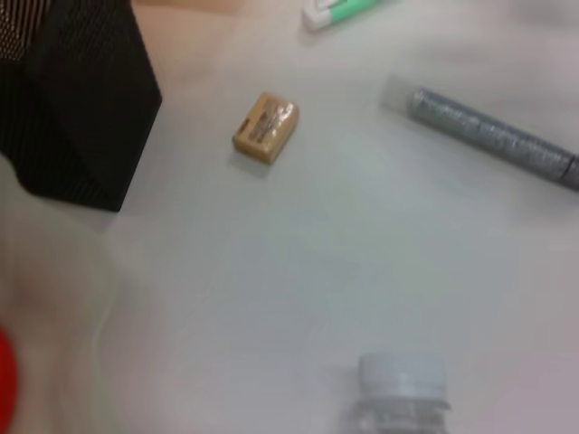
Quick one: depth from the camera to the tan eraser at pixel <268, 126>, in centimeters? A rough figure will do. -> 28 cm
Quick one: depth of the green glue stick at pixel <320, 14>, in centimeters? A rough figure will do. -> 31 cm
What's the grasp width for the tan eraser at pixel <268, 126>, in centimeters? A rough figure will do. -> 2 cm
